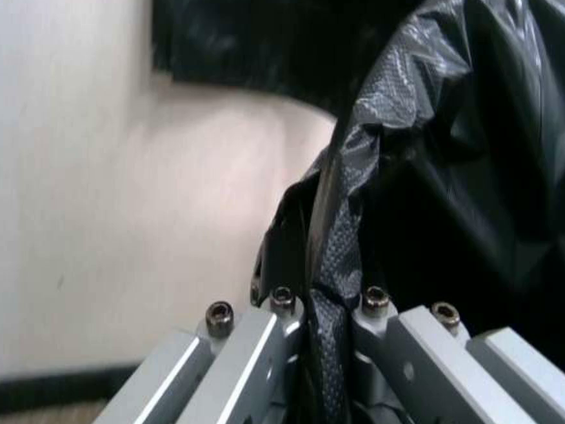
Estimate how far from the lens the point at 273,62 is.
approximately 0.338 m
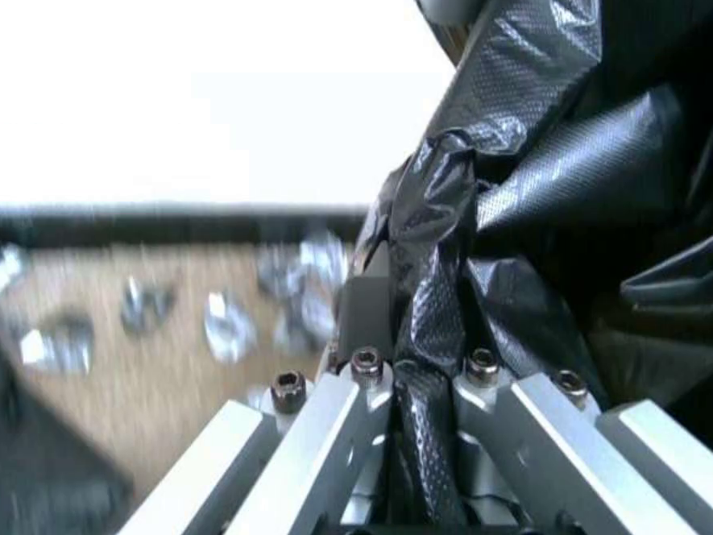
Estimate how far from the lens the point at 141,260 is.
approximately 0.470 m
